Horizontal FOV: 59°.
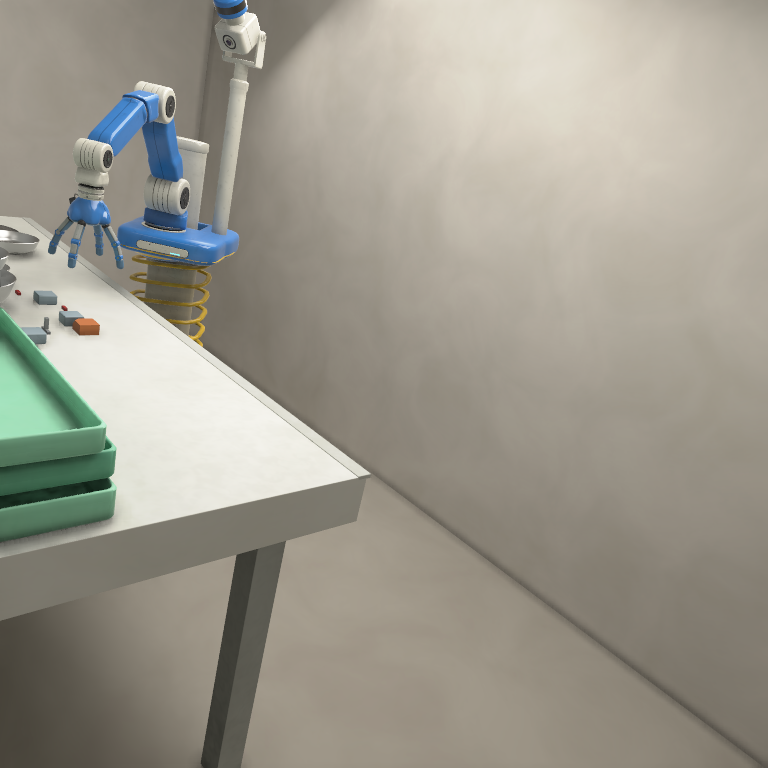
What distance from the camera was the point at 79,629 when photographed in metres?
1.965

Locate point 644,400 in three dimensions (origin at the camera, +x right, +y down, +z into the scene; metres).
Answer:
(0.851, 0.054, 2.236)

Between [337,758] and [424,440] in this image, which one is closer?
[337,758]

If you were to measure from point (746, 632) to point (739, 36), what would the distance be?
1.740 metres

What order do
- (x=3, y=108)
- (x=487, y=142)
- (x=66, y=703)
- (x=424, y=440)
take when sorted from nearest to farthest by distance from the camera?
(x=66, y=703), (x=487, y=142), (x=424, y=440), (x=3, y=108)

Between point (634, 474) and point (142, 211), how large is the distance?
326.1 centimetres

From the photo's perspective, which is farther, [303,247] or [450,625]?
[303,247]

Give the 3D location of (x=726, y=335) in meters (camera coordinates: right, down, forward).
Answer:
(1.018, -0.144, 2.035)

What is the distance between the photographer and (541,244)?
97.50 inches

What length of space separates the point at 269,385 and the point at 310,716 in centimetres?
221.7

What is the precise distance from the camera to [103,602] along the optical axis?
208.5 centimetres

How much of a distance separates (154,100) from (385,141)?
1.367 m

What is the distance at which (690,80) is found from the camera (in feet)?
6.740

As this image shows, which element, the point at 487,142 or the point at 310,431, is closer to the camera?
the point at 310,431

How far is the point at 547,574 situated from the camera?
2566 mm

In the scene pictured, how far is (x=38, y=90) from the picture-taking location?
11.650ft

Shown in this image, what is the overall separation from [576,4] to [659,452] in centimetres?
152.1

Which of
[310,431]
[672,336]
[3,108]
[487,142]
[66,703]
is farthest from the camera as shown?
[3,108]

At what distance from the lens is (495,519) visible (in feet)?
8.951

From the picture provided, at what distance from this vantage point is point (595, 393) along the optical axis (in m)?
2.364

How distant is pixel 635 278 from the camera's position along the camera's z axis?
7.307ft

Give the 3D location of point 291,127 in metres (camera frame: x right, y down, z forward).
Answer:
(-0.474, -1.315, 3.509)

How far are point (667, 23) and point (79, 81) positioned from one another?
298.9 centimetres
